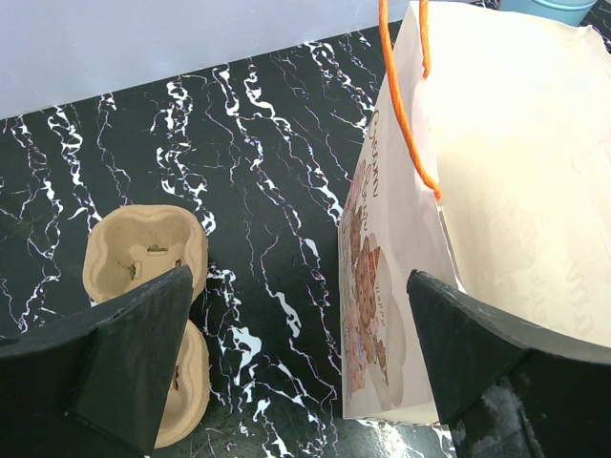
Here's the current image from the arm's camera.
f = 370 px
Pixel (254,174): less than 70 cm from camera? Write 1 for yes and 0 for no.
1
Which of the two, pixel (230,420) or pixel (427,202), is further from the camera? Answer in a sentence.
Measured from the camera, the farther of pixel (230,420) and pixel (427,202) is pixel (230,420).
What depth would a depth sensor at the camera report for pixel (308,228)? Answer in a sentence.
The estimated depth of pixel (308,228) from the camera is 44.8 cm.
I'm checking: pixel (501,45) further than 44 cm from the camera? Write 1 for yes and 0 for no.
0
